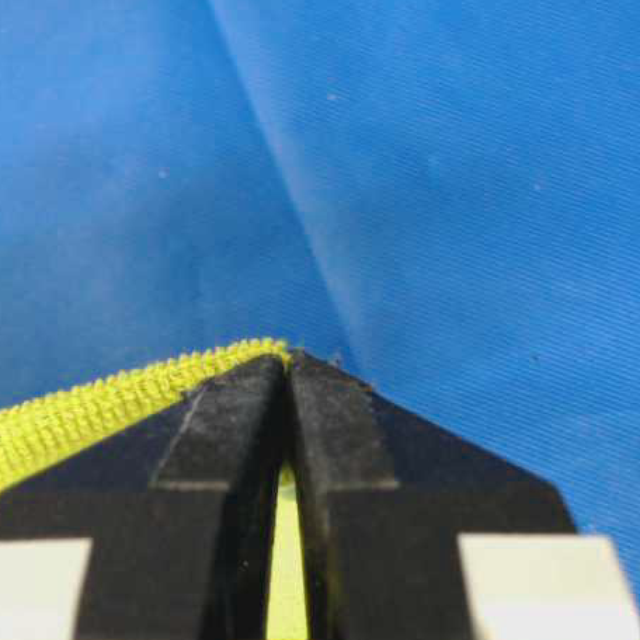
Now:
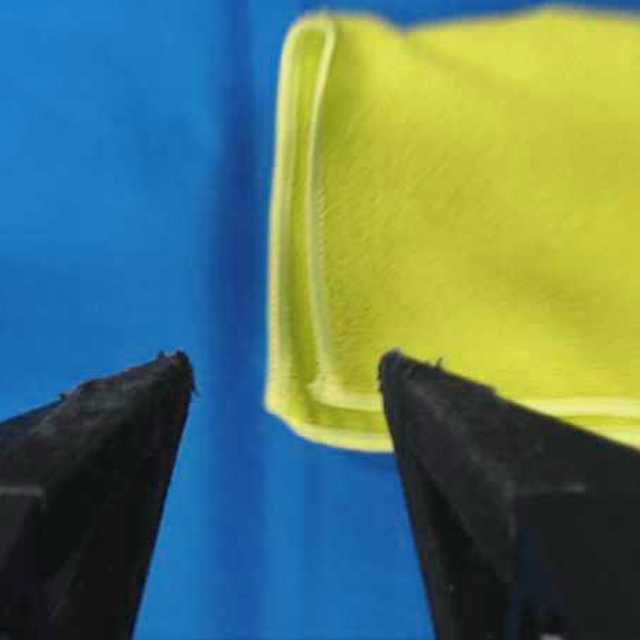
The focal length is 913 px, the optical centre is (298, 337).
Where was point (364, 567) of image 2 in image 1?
out of view
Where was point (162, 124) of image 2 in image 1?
out of view
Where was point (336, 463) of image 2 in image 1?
out of view
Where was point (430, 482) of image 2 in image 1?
on the gripper
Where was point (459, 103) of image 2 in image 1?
out of view
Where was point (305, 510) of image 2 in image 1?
out of view
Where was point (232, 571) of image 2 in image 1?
out of view
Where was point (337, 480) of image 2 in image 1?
out of view
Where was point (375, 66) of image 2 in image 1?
out of view
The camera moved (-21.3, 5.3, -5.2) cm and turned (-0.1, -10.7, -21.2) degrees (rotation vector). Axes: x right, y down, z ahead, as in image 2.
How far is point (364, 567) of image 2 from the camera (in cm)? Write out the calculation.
In image 1: out of view, so can't triangulate
Depth ≈ 29.9 cm
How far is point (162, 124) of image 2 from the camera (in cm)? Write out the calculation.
In image 1: out of view, so can't triangulate
Depth ≈ 33.8 cm
